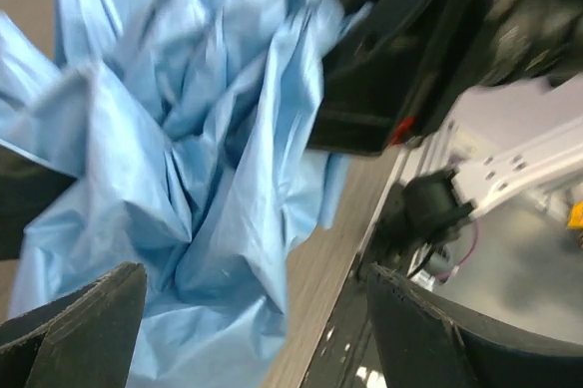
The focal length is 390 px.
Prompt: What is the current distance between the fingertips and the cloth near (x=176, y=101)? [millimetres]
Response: Roughly 89 millimetres.

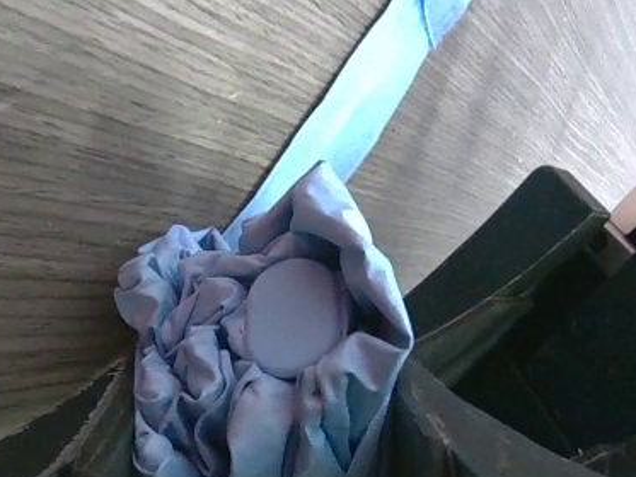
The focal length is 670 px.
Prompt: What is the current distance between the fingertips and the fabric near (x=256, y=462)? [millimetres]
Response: Roughly 50 millimetres.

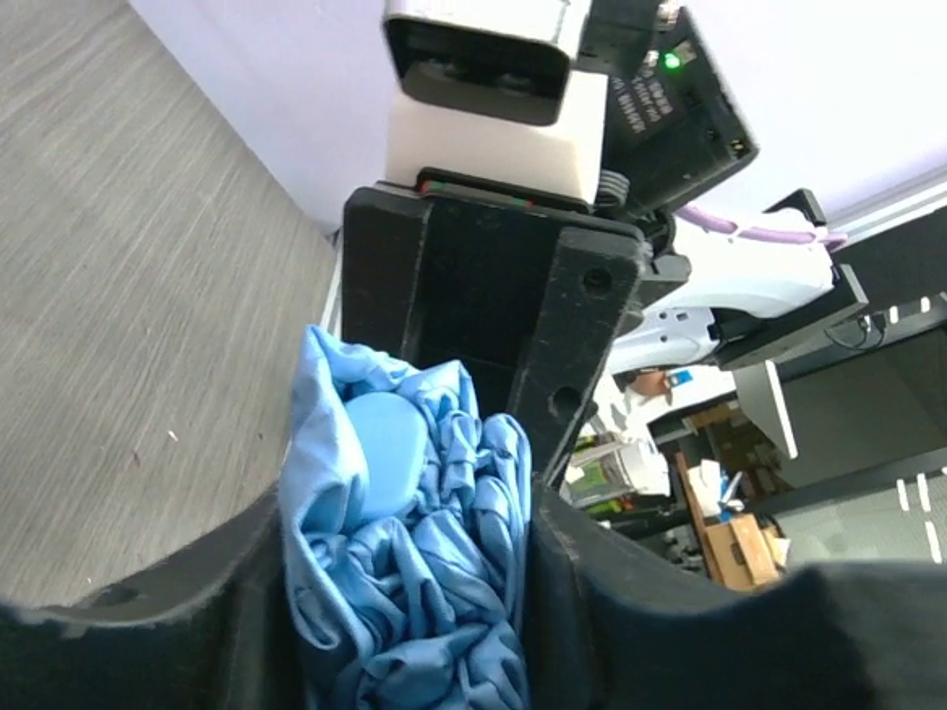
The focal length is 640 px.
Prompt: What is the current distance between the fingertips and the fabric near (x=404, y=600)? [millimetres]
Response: Roughly 56 millimetres.

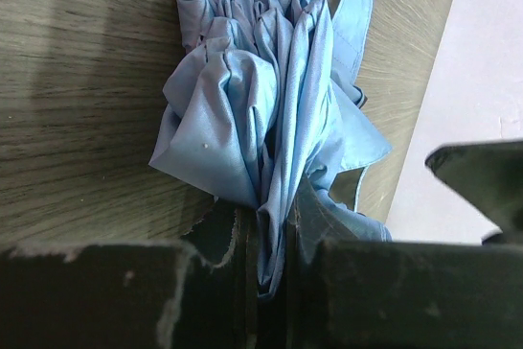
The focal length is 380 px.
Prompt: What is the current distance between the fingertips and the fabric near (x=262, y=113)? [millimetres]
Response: Roughly 54 millimetres.

